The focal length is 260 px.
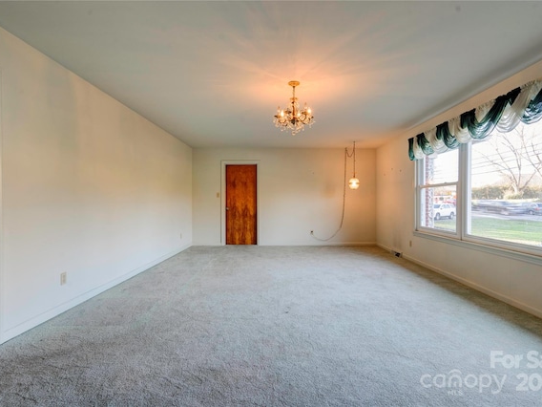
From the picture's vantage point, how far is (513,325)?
217 centimetres

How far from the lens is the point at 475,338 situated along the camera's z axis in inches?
78.2

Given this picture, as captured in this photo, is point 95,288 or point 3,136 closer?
point 3,136

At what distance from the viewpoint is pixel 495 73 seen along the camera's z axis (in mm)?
2567

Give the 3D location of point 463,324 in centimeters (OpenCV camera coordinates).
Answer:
(174, 109, 222)

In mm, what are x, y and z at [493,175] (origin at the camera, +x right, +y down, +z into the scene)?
(2699, -341, 2955)

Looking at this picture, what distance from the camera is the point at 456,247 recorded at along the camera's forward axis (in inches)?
137

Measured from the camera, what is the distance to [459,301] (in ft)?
8.93

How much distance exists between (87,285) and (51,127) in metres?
1.71

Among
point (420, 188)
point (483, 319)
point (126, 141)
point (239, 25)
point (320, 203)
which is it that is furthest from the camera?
point (320, 203)

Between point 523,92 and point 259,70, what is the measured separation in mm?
2590

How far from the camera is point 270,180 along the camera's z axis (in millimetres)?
6442

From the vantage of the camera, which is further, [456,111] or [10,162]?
[456,111]

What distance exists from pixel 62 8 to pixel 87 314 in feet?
8.49

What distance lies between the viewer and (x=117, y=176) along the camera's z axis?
3.55m

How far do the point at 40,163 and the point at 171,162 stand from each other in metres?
2.90

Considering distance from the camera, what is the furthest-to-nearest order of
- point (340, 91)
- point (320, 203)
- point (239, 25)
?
1. point (320, 203)
2. point (340, 91)
3. point (239, 25)

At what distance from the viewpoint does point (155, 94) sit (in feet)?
10.7

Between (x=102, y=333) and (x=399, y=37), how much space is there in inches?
137

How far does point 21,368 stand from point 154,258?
2.79 meters

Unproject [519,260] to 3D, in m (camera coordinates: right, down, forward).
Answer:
(2.58, 0.59, 2.52)

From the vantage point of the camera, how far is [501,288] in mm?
2728

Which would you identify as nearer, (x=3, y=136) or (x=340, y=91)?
(x=3, y=136)
